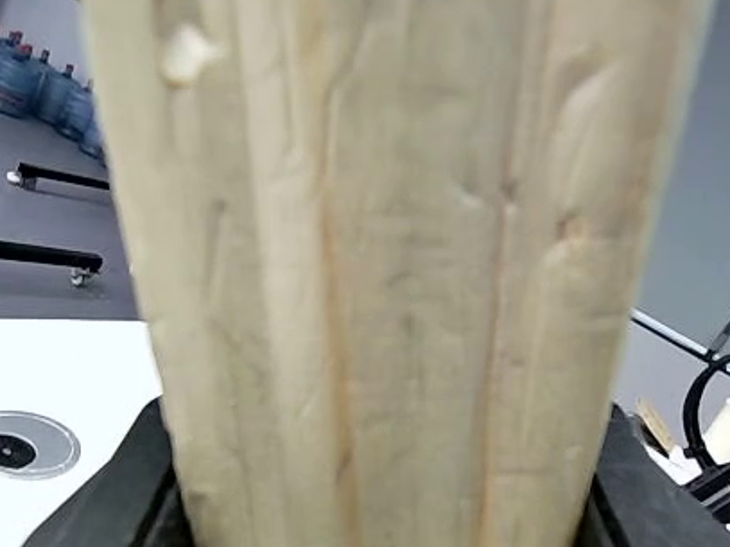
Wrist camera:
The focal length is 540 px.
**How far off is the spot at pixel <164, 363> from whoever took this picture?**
around 55 millimeters

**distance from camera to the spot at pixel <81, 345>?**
around 429 millimeters

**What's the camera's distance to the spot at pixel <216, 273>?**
around 52 millimeters

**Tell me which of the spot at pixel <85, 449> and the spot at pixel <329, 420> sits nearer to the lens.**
the spot at pixel <329, 420>

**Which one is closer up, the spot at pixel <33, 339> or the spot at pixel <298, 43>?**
the spot at pixel <298, 43>

